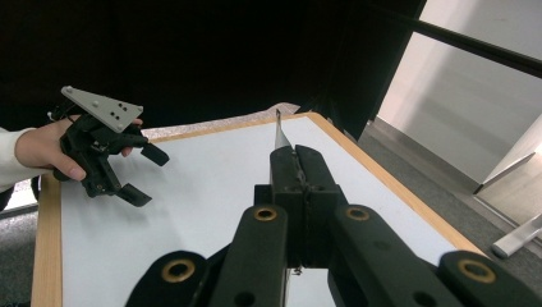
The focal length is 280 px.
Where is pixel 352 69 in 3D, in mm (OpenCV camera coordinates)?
(419, -428, 1423)

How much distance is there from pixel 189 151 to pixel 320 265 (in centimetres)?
46.1

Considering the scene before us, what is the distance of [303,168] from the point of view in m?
0.10

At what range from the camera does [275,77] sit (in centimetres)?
144.8

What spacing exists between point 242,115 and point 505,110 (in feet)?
4.26

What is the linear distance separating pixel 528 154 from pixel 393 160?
0.92m

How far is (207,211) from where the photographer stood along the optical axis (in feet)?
1.35

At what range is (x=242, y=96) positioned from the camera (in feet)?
4.68

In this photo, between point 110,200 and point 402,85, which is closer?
point 110,200

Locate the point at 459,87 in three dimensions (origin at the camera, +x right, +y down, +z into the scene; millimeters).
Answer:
(1010, -351, 1475)

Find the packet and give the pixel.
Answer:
[279, 131]

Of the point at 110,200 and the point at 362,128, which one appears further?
the point at 362,128

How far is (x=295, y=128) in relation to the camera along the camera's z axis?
627mm

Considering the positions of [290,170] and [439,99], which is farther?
[439,99]

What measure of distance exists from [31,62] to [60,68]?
0.259 ft

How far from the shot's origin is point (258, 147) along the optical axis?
0.55m

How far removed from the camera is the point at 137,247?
35.2 cm

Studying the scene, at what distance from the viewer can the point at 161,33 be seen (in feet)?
3.55
